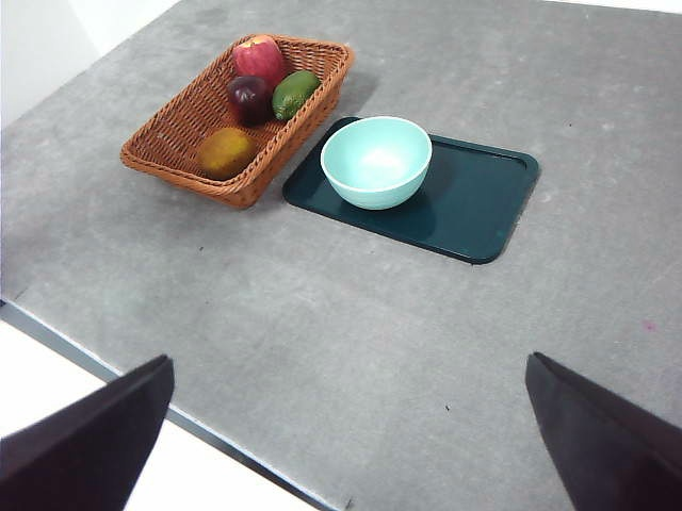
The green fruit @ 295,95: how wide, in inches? Approximately 1.6 inches.
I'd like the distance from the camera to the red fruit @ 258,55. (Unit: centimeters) Approximately 64.8 centimeters.
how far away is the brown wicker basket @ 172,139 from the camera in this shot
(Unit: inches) Approximately 24.9 inches.
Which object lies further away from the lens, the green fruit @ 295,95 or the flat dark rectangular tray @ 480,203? The green fruit.
